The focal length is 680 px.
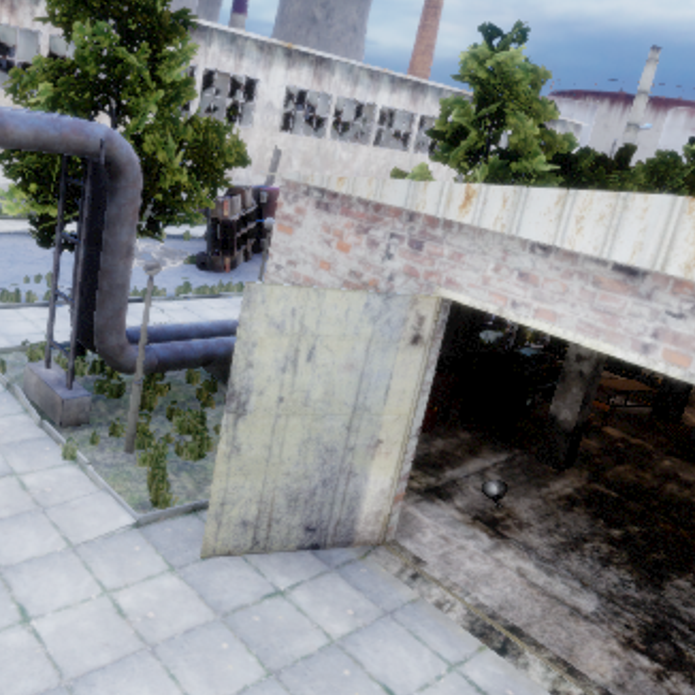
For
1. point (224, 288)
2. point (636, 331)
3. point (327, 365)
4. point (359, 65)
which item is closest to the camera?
point (636, 331)

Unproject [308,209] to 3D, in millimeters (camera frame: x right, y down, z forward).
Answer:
(-678, -2246, 10932)

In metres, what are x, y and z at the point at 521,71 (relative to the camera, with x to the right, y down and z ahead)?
(5.36, -8.82, 22.18)

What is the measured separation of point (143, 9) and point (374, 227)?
6247mm

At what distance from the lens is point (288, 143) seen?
38.6 metres

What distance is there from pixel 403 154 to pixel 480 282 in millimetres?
39318

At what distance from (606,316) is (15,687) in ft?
24.1

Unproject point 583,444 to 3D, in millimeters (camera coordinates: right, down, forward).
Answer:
(5070, 2077, 16361)

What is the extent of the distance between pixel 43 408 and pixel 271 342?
239 inches

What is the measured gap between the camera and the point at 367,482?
9.98 m

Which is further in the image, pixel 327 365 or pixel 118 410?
pixel 118 410

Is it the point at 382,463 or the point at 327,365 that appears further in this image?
the point at 382,463

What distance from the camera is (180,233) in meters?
32.1

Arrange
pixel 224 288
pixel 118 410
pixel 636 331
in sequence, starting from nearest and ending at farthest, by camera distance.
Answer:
pixel 636 331 → pixel 118 410 → pixel 224 288

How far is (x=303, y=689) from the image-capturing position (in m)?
7.72

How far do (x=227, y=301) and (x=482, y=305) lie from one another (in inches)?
559

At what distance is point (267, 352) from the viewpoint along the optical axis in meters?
8.51

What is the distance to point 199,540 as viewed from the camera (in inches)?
382

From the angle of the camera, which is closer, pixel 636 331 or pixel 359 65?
pixel 636 331

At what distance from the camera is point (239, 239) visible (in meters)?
26.0

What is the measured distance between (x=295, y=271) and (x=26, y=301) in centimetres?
1015

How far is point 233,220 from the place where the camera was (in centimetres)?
2472

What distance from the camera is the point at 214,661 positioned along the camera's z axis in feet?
25.3
